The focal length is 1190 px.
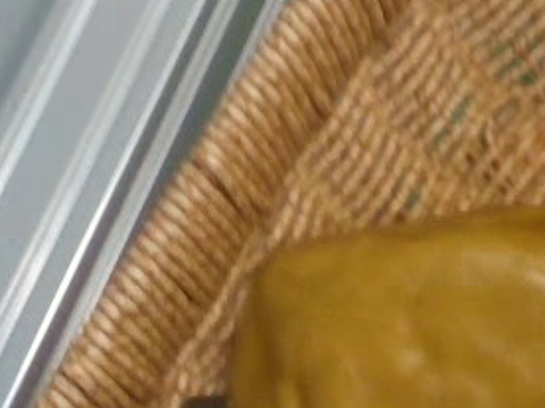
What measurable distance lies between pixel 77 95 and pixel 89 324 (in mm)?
242

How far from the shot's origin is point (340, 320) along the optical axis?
0.694 feet

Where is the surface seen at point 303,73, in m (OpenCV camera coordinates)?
(0.006, -0.025, 0.232)

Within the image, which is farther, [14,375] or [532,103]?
[14,375]

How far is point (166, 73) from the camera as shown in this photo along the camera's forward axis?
442mm

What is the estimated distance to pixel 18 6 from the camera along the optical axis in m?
0.461

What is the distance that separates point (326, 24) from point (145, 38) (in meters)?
0.229

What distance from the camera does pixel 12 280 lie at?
430mm

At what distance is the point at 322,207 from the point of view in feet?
0.816

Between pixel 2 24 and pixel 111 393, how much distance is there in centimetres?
26.6

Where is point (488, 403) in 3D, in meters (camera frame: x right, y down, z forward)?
(0.036, 0.034, 0.200)

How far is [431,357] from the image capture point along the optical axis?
8.04 inches

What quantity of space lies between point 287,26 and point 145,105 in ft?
0.710

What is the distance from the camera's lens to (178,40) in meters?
0.445

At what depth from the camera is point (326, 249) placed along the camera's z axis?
8.80 inches

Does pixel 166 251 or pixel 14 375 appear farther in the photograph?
pixel 14 375

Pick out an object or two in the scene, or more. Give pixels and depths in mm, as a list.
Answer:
- yellow-brown potato (480, 367): 202 mm

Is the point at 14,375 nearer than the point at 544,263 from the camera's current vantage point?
No
